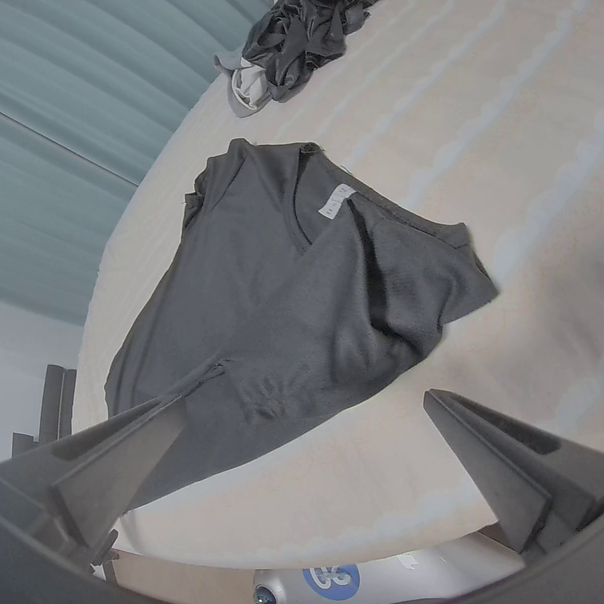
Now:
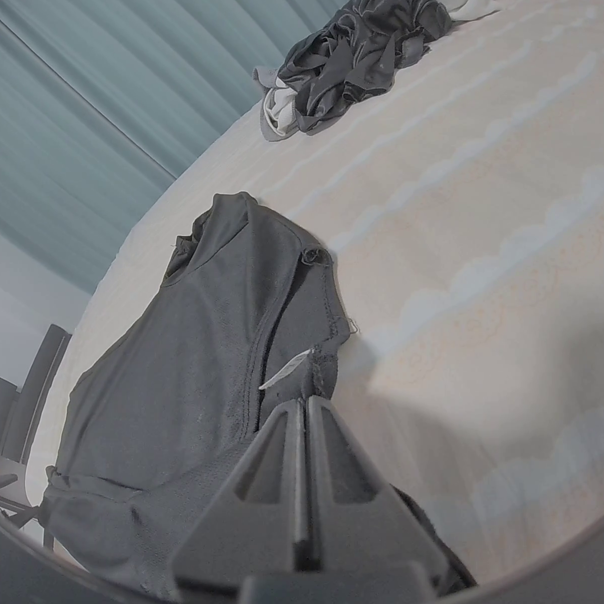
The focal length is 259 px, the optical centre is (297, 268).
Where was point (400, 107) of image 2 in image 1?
[359, 64]
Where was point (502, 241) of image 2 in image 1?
[458, 130]
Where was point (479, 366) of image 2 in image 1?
[467, 196]
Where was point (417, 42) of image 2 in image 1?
[357, 9]
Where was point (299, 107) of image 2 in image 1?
[271, 79]
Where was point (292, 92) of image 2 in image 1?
[260, 69]
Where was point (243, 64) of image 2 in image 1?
[183, 59]
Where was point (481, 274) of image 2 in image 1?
[450, 151]
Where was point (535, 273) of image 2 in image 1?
[483, 141]
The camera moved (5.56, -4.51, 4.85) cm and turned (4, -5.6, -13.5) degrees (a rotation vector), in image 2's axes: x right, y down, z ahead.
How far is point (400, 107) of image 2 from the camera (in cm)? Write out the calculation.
In image 1: (359, 64)
Lens distortion: too large to triangulate
Depth by eye ~ 22.9 cm
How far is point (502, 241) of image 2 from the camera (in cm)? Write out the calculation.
In image 1: (458, 130)
Lens distortion: too large to triangulate
Depth by eye ~ 10.2 cm
